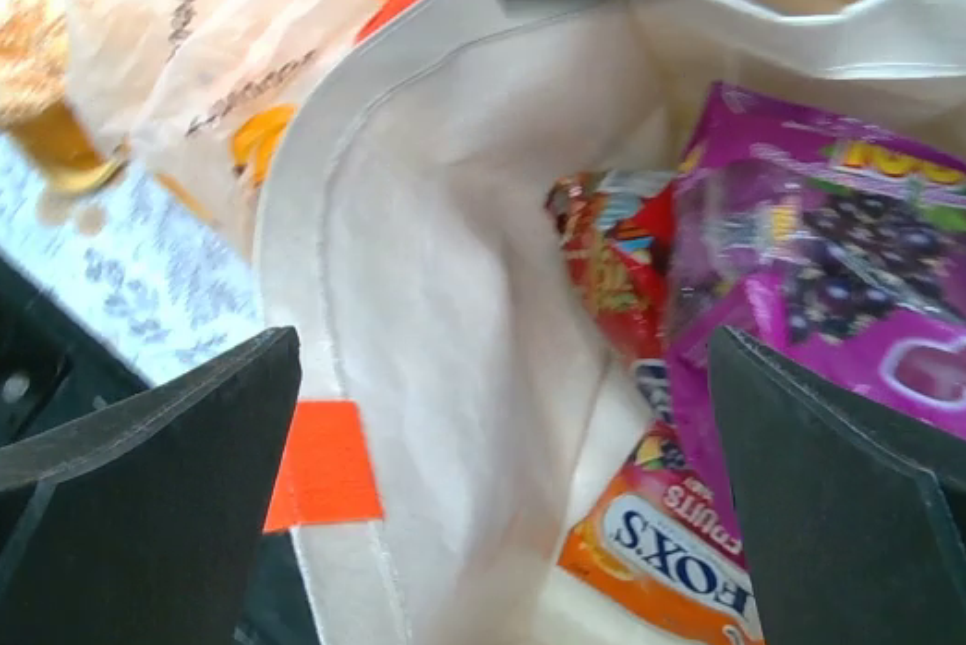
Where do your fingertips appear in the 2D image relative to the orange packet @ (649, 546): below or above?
The fingertips appear above the orange packet @ (649, 546) in the 2D image.
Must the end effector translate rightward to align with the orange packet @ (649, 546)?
yes
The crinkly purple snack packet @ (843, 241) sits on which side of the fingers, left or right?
Confirmed: right.
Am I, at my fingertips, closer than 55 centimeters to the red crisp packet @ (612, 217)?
yes
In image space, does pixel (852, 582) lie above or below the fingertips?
Pixel (852, 582) appears below the fingertips in the shot.
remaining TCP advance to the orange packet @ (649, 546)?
Estimated 1.8 inches.
